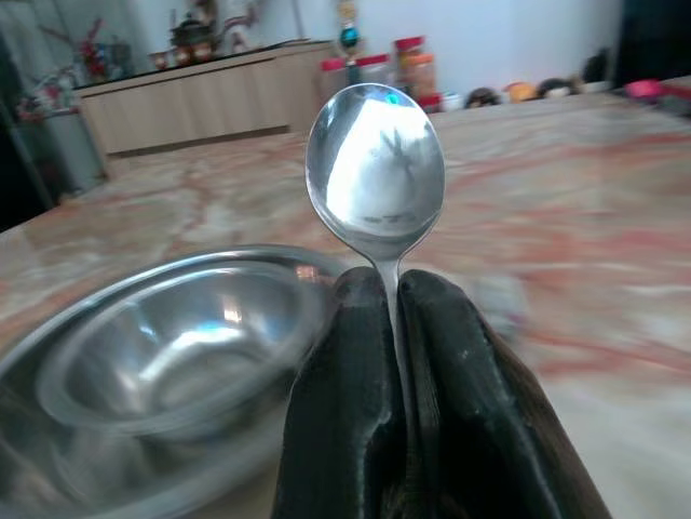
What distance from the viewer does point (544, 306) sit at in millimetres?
247

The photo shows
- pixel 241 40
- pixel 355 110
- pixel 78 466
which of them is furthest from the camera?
pixel 241 40

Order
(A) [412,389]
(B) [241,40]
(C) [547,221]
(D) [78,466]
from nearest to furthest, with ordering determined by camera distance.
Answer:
1. (A) [412,389]
2. (D) [78,466]
3. (C) [547,221]
4. (B) [241,40]

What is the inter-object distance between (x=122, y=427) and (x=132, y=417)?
3.9 centimetres

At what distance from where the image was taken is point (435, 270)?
30.4 centimetres

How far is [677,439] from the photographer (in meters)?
0.162

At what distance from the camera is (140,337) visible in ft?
0.730

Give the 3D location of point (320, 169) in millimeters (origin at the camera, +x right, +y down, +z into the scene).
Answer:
(-7, -23, 120)

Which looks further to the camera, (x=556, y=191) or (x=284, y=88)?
(x=284, y=88)

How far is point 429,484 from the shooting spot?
6.6 centimetres

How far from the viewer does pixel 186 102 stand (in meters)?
1.077

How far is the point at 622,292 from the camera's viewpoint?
0.249 metres

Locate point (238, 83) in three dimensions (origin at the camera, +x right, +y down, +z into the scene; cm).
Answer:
(-25.4, -40.2, 102.7)

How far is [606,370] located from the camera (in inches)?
7.87

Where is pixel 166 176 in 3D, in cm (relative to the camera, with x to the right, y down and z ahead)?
(-30.2, -13.1, 73.6)

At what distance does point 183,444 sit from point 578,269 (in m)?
0.248

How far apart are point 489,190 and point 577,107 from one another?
0.424 metres

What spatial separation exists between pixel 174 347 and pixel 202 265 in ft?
0.157

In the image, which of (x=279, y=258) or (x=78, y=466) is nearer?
(x=78, y=466)

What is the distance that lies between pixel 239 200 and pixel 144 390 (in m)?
0.360

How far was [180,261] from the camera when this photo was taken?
255 mm

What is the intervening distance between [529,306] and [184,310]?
193mm
